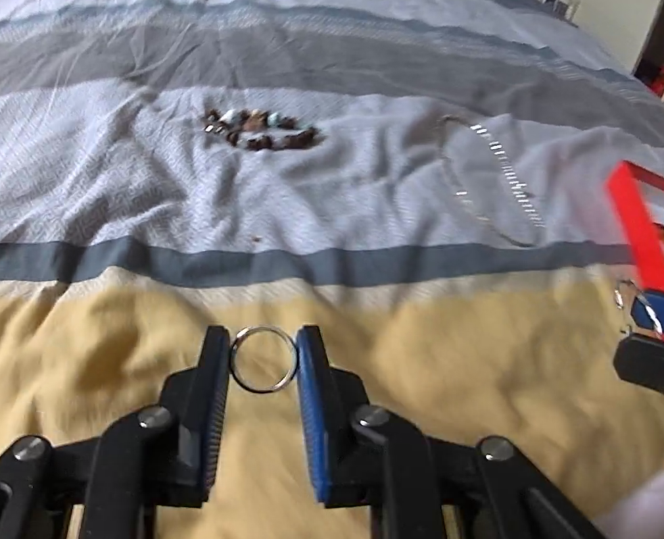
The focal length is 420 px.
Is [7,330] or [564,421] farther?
[564,421]

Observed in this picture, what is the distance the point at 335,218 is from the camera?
0.261 m

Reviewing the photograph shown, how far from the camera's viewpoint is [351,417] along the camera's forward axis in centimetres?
8.7

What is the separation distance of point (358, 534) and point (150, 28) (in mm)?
511

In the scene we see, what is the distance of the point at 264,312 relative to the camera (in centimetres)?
21.1

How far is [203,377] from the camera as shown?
0.311ft

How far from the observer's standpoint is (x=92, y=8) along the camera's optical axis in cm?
41.8

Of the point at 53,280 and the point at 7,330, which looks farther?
the point at 53,280

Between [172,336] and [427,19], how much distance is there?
0.627 metres

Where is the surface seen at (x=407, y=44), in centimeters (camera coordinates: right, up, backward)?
(10.8, 28.7, -47.9)

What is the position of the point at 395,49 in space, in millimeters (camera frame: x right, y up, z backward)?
(86, 265, -456)

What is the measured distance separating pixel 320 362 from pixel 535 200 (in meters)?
0.298

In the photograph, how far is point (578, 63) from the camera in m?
0.638

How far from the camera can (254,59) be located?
369 millimetres

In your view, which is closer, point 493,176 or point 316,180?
point 316,180

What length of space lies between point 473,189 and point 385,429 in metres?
0.272

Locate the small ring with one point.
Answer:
[264, 367]

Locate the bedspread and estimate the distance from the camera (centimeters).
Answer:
[66,194], 21.9 centimeters

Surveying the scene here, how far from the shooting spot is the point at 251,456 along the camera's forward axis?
16.4 cm
